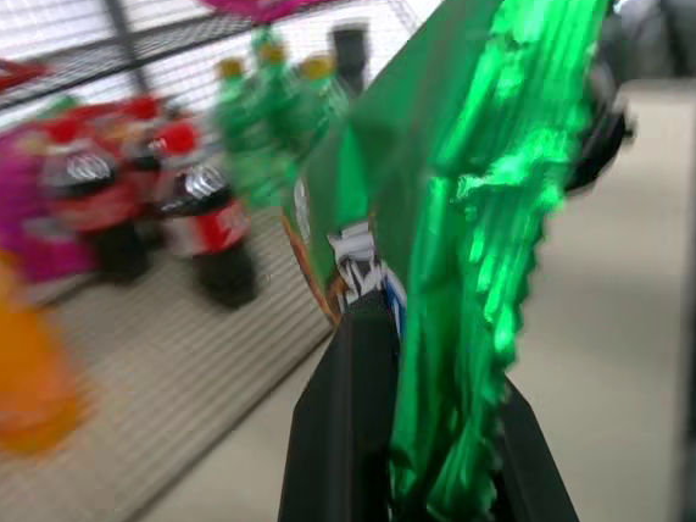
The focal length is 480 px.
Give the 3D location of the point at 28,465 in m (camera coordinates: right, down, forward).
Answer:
(-0.208, 0.133, 0.307)

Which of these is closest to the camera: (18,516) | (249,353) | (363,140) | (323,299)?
(363,140)

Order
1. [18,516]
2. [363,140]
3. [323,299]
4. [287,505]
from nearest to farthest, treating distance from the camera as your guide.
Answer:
[287,505] < [363,140] < [323,299] < [18,516]

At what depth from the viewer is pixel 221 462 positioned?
0.285 meters

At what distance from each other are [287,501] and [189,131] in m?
0.324

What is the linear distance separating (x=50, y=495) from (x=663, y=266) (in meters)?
0.465

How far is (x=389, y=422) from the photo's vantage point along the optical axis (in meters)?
0.065

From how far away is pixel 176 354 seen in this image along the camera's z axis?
1.214 ft

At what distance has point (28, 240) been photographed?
18.15 inches

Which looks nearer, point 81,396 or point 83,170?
point 81,396

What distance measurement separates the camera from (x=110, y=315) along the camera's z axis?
16.62 inches

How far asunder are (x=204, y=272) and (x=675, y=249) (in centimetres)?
39.2

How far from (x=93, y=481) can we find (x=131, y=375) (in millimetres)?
86

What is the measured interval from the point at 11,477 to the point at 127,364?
0.327 ft

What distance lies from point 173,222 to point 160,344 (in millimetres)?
100

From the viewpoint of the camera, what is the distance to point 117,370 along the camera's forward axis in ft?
1.196

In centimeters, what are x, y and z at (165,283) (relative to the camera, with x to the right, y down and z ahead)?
(-17.2, 2.1, 44.9)

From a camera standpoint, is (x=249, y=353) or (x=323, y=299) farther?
(x=249, y=353)

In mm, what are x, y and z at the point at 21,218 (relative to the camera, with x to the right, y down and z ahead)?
(-321, -41, 462)

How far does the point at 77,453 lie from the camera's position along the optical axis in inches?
12.15

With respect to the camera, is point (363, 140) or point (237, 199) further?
point (237, 199)

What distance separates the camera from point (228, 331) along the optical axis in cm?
38.4

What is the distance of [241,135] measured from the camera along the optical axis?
19.77 inches
